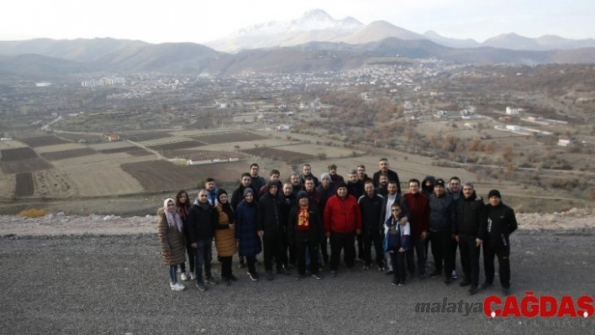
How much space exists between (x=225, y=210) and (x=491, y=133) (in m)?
55.9

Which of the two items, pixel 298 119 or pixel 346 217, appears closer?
pixel 346 217

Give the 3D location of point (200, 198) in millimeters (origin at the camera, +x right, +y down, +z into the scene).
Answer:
(-1382, 443, 6340)

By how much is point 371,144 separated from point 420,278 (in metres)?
45.8

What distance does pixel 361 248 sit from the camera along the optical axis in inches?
287

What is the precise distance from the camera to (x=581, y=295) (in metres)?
5.80

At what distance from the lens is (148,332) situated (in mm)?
5332

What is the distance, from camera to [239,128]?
220 ft

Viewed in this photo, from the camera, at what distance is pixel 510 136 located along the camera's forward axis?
53625 millimetres

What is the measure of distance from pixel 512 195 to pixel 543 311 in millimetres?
26742

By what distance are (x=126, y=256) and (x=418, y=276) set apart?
488 cm

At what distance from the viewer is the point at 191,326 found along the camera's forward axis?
214 inches

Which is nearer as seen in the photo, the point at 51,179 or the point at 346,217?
the point at 346,217

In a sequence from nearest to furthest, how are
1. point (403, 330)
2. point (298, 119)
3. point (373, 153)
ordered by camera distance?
point (403, 330)
point (373, 153)
point (298, 119)

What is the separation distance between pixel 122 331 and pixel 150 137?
194 ft

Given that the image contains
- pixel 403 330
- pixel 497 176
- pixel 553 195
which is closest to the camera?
pixel 403 330

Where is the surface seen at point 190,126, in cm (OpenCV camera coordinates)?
(-1717, -660, 7131)

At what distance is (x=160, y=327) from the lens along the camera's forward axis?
17.9 ft

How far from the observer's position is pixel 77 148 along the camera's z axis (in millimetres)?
53250

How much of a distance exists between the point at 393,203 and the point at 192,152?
4530 centimetres

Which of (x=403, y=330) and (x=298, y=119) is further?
(x=298, y=119)

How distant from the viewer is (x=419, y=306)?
5.70 m

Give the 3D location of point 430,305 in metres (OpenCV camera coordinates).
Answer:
(1.71, 1.77, 5.73)
